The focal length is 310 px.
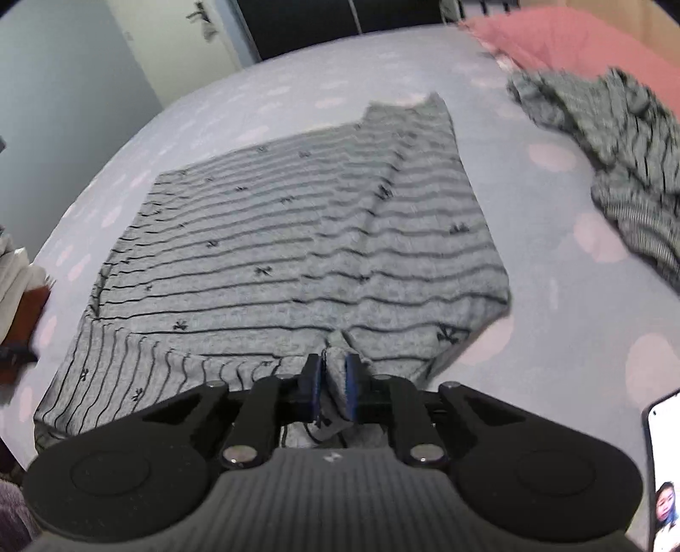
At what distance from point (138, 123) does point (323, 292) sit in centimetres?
268.9

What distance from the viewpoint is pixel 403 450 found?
58mm

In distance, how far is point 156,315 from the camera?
0.33 m

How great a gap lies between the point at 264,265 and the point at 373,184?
0.494 ft

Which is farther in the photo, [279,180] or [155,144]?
[155,144]

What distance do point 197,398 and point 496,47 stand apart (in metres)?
0.95

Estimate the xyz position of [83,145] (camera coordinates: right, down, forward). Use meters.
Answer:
(-1.729, -0.964, 1.526)

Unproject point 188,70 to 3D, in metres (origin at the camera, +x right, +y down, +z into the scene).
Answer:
(-1.195, -1.766, 1.986)

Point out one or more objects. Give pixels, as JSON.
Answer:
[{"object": "lit phone", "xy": [663, 467]}, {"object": "pink pillow", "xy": [574, 47]}]

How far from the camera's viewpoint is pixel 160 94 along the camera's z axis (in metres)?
2.14

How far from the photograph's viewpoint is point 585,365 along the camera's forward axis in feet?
0.59

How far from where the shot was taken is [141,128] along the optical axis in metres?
2.04

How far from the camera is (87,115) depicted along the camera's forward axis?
1504mm

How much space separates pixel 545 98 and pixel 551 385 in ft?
1.48

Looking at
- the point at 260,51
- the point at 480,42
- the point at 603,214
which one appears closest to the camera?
the point at 603,214

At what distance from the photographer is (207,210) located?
0.44 meters

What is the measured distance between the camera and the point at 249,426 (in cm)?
6.7

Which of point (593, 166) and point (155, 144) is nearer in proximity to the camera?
point (593, 166)
